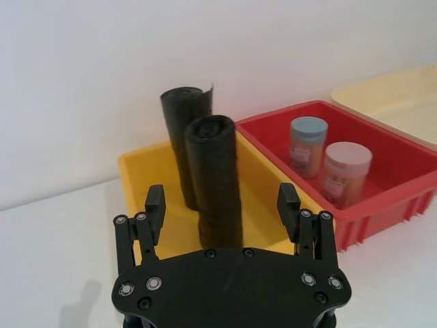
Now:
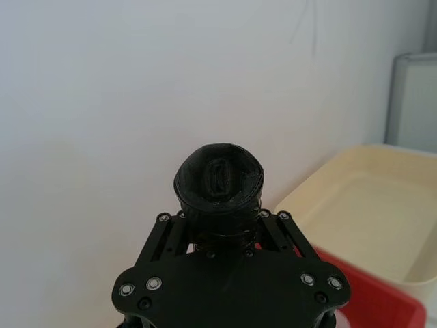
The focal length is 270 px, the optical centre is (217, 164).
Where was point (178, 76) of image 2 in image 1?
out of view
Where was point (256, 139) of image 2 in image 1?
[321, 21]
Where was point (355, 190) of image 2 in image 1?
[418, 113]
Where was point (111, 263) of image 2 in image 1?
[168, 88]
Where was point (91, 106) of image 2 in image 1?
out of view
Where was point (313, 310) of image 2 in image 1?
on the gripper
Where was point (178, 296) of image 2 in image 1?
on the gripper
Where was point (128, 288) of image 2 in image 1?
on the gripper
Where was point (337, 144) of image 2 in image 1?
[415, 65]
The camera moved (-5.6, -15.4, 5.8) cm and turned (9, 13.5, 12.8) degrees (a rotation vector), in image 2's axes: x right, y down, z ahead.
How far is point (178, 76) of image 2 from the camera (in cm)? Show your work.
Match in image 1: out of view, so can't triangulate
Estimated depth ≈ 35.2 cm
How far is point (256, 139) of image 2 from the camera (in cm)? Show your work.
Match in image 1: (321, 21)
Lens distortion: small
Corrected for the turn = (321, 21) rotated by (-9, -13.5, -12.8) degrees = (223, 66)
Shift in y = 66 - 139 = -73 px
Pixels from centre = 66 - 164 = -98 px
Depth = (focal length · move down - pixels from centre · move ahead) / shift = (270 · (-15.4) - (-98) · 5.8) / (-73) = (-4158 - (-568.4)) / (-73) = -3589.6 / (-73) = 49.2 cm
